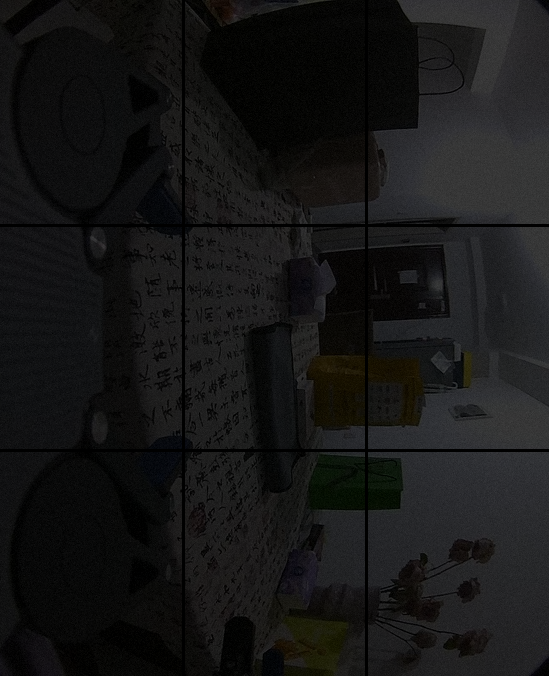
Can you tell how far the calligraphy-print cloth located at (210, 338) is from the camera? ~377 mm
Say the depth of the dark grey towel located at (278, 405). ~551 mm
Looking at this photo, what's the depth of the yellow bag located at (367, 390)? ~770 mm
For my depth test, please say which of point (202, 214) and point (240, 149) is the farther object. Point (240, 149)
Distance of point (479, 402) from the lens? ~2473 mm
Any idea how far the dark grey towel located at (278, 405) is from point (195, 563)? ~313 mm
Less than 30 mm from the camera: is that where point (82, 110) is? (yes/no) No
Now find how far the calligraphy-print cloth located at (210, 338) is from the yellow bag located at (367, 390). ~527 mm
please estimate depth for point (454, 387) ~3015 mm
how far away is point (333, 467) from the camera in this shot ~896 mm
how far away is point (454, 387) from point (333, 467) ~2822 mm
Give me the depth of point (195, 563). ~295 mm
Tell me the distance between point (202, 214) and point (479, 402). ~3074 mm
